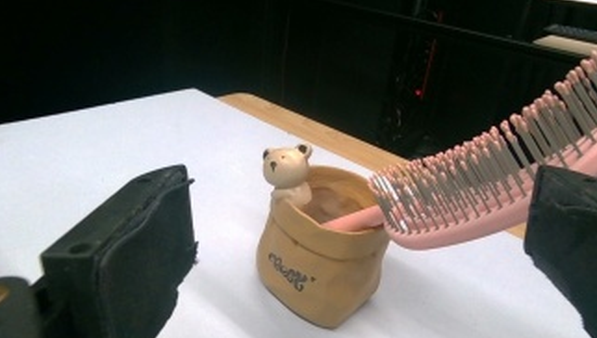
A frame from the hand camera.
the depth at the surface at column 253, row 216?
35.4 cm
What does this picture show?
A pink hairbrush stands with one end in a tan pot decorated with a small bear figure, on a white surface between two dark gripper fingers.
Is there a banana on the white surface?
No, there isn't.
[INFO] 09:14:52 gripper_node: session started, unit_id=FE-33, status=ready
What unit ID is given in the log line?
FE-33
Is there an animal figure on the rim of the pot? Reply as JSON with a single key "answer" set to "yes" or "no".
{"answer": "yes"}
